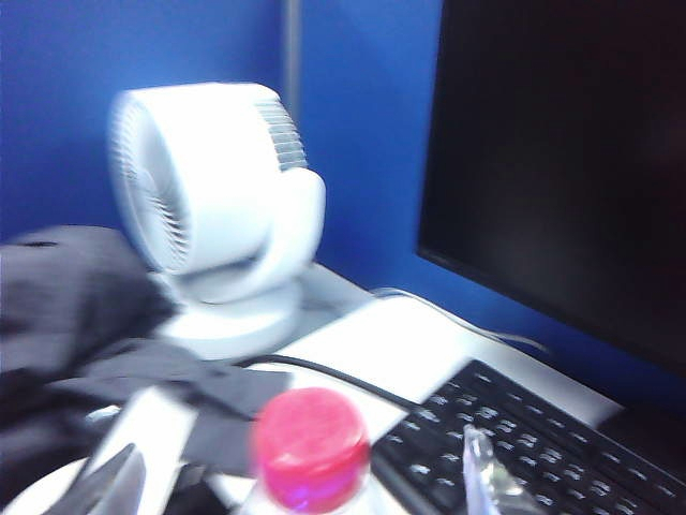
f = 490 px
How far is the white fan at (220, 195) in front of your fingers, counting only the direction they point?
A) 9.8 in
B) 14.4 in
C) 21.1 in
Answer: B
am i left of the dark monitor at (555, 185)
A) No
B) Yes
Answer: B
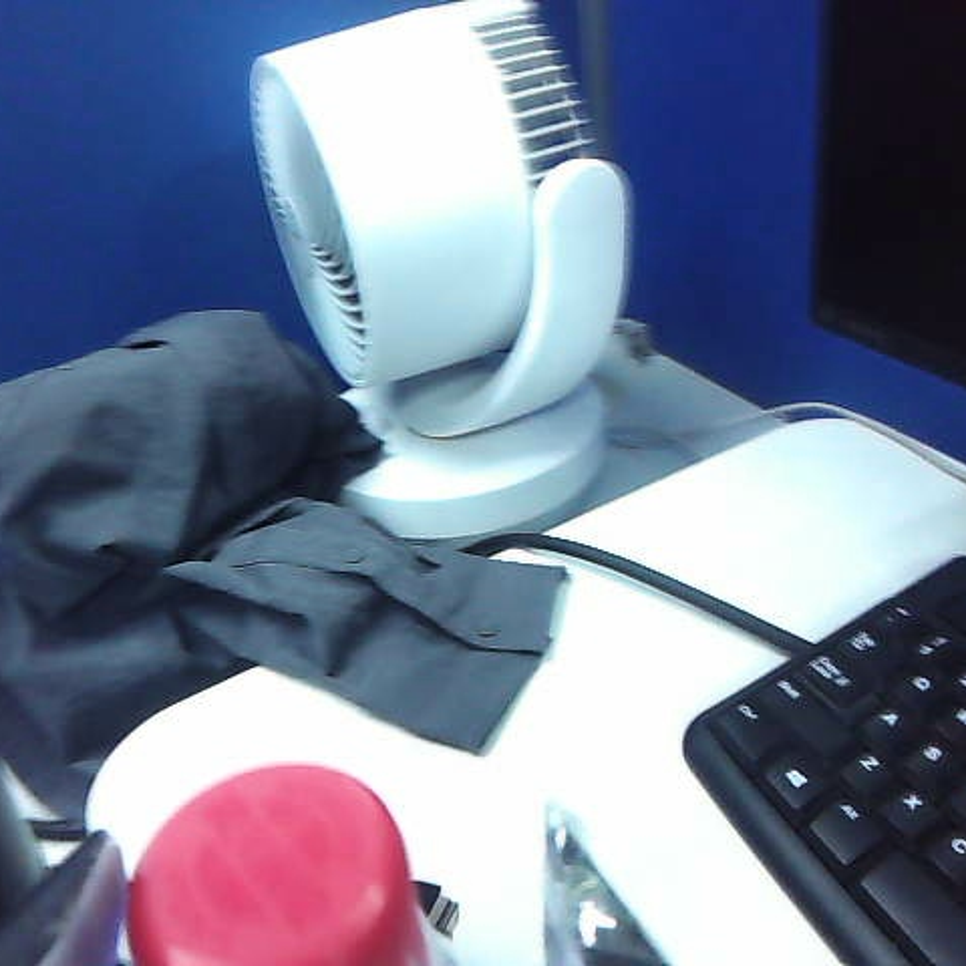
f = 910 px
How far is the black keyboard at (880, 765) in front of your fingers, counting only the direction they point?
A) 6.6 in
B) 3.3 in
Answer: A
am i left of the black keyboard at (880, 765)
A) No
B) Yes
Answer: B
